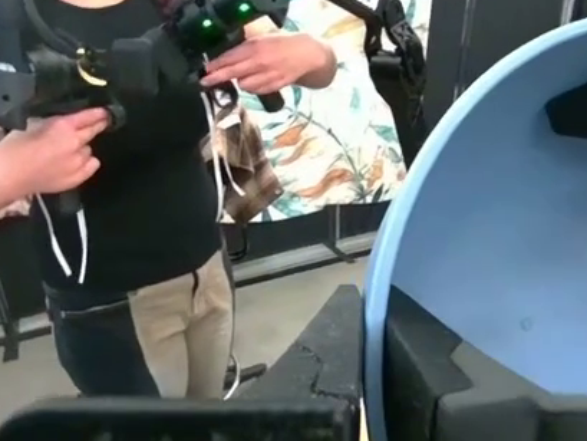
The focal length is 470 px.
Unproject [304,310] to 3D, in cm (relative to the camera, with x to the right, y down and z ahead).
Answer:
(5.3, 40.0, 204.8)

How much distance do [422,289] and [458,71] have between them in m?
2.80

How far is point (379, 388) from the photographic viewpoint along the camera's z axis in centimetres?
8.3

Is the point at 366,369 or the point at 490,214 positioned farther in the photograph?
the point at 490,214

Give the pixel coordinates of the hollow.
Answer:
(569,277)

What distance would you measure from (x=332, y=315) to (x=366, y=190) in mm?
2428

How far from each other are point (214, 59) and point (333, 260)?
1948 millimetres

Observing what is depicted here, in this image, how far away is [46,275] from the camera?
2.445ft

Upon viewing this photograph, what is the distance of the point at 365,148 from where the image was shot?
2.37 metres

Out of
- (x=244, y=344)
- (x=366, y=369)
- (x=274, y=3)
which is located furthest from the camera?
(x=244, y=344)

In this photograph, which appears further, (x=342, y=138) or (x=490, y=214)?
(x=342, y=138)

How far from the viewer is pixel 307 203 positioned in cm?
237.6

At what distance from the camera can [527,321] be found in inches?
5.54

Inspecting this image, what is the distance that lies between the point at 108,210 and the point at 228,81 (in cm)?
26.8

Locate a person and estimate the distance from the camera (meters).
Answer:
(124, 177), 0.691 meters

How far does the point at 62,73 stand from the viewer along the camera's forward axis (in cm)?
45.7

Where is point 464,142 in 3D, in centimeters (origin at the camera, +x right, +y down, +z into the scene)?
(4.5, -2.0, 11.9)

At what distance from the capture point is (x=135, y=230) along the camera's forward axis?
728 millimetres

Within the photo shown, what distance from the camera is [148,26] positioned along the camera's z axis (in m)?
0.73
